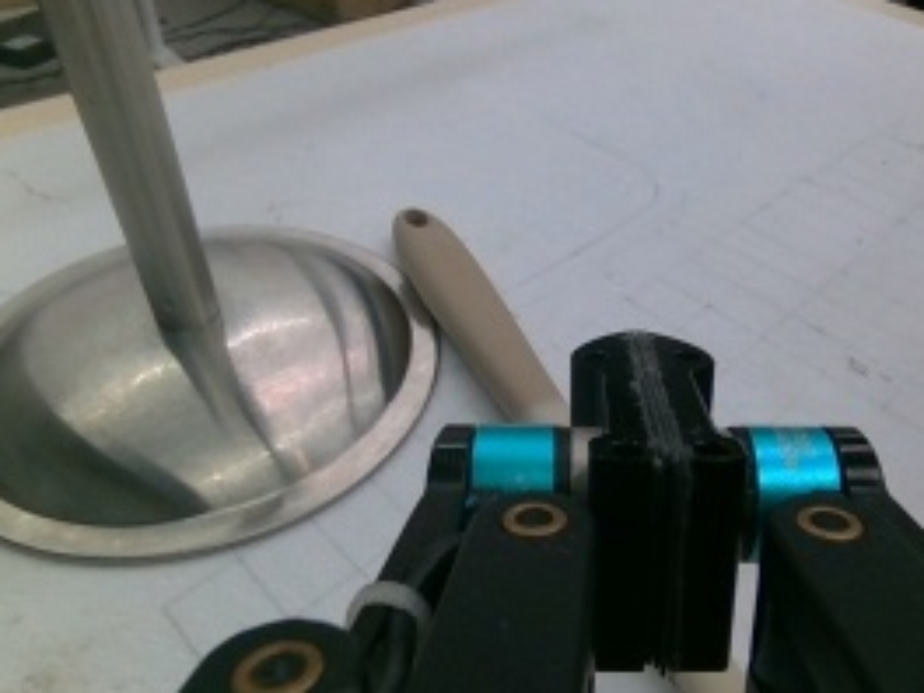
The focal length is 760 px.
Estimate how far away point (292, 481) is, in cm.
20.9
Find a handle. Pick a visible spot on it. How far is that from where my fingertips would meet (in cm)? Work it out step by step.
Where the fingertips would meet: at (624, 414), depth ≈ 11.4 cm
Handle: at (463, 302), depth ≈ 25.0 cm
Ahead = object depth - fingertip depth = 25.0 - 11.4 = 13.6 cm
Right of the fingertips ≈ -4.1 cm
Down from the fingertips ≈ -2.8 cm
Total distance = √(ahead² + right² + down²) = √(13.6² + (-4.1)² + (-2.8)²) = 14.5 cm
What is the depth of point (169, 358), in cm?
23.1
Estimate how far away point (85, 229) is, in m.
0.29
